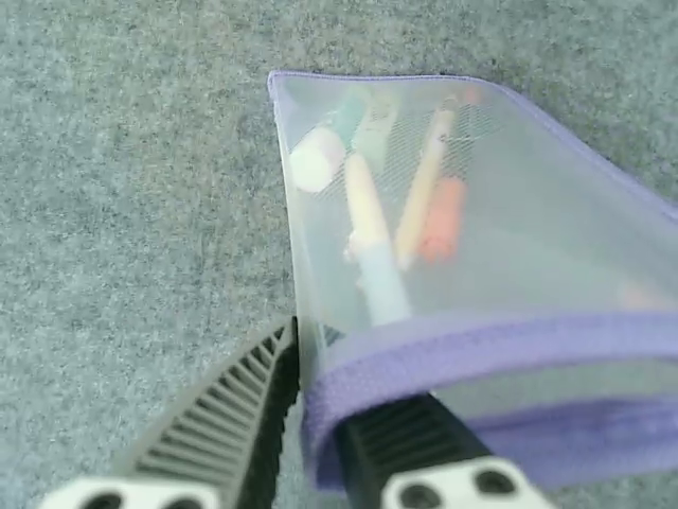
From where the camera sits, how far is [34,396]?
25.8 cm

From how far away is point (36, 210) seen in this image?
259 mm

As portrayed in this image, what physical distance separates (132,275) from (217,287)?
4.6 cm

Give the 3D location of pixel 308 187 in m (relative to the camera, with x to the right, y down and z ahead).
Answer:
(-0.014, -0.034, 0.237)

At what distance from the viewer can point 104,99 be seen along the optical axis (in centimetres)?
26.0

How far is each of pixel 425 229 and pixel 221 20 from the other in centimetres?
16.0

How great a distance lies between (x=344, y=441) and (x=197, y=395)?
31 millimetres

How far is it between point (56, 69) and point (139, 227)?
96 mm

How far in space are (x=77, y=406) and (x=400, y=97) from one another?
0.240 m

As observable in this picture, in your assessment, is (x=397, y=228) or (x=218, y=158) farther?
(x=218, y=158)

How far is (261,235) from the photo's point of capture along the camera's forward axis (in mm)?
264

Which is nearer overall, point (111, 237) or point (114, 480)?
point (114, 480)

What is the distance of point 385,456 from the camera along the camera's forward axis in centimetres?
8.3

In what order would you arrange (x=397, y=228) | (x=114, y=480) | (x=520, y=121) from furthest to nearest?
1. (x=520, y=121)
2. (x=397, y=228)
3. (x=114, y=480)

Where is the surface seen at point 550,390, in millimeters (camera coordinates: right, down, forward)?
(111, 70, 249)

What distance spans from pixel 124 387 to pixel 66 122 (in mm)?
147

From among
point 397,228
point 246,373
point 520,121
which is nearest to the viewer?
point 246,373

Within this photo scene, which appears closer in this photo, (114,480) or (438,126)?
(114,480)

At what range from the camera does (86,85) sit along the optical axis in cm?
26.0

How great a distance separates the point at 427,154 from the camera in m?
0.243

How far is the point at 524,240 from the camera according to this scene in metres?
0.227

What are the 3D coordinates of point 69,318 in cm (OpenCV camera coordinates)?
(-14.4, 3.4, 25.9)

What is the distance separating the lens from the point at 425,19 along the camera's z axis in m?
0.268
